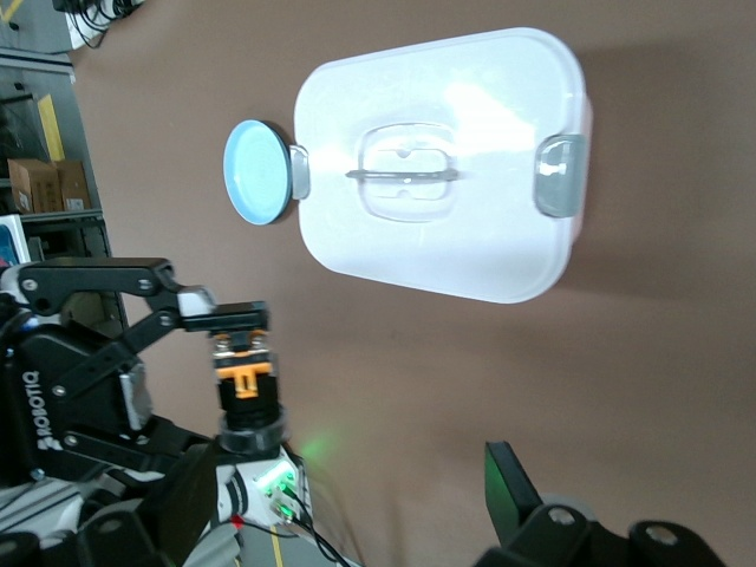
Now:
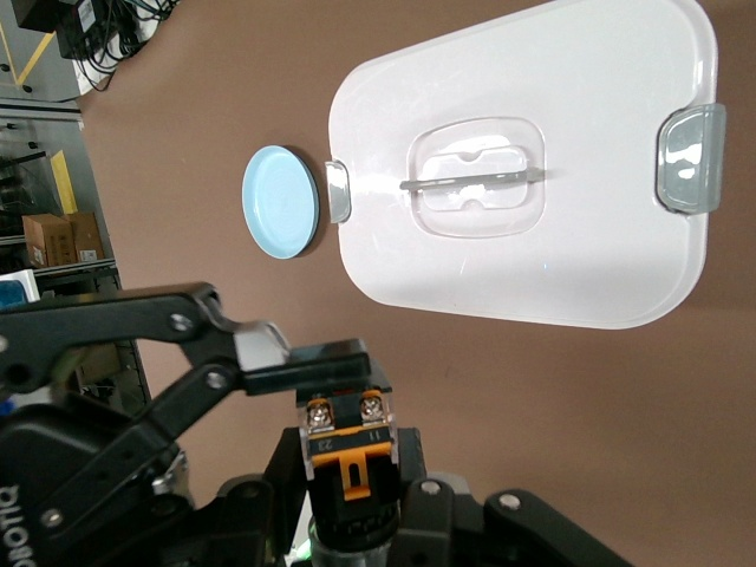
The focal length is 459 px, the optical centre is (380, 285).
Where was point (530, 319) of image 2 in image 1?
[443, 291]
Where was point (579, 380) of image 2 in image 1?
[497, 347]
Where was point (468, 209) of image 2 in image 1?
[401, 197]
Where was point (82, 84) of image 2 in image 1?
[74, 37]
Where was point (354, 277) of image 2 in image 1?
[311, 247]
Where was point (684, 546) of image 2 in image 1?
[566, 484]
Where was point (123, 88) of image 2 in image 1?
[115, 47]
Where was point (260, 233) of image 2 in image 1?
[239, 199]
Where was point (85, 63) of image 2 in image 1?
[78, 17]
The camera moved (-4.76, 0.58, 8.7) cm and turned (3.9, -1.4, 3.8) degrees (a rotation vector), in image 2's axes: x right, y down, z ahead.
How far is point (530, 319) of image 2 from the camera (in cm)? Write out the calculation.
Same point in image 1: (443, 291)
Lens distortion: small
Corrected for the turn = (443, 291) rotated by (-3.9, 1.4, -3.8) degrees = (456, 318)
Shift in x = 456 - 530 = -74 px
Pixels from centre = 456 - 380 = 76 px
Depth = (focal length * move right - pixels from centre * move ahead) / shift = (459 * (-4.76) - 76 * 8.7) / (-74) = (-2184.84 - 661.2) / (-74) = -2846.04 / (-74) = 38.5 cm
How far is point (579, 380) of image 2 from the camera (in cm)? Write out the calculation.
Same point in image 1: (497, 347)
Lens distortion: small
Corrected for the turn = (497, 347) rotated by (-3.9, 1.4, -3.8) degrees = (515, 371)
Shift in x = 515 - 579 = -64 px
Pixels from centre = 515 - 380 = 135 px
Depth = (focal length * move right - pixels from centre * move ahead) / shift = (459 * (-4.76) - 135 * 8.7) / (-64) = (-2184.84 - 1174.5) / (-64) = -3359.34 / (-64) = 52.5 cm
